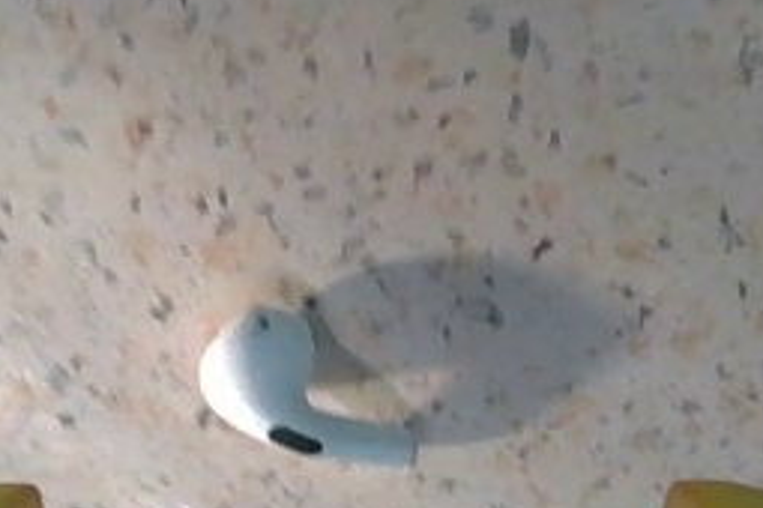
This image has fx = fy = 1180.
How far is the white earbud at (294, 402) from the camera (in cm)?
15.9
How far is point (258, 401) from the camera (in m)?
0.15
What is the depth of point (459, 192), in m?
0.16
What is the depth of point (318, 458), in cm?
16.7
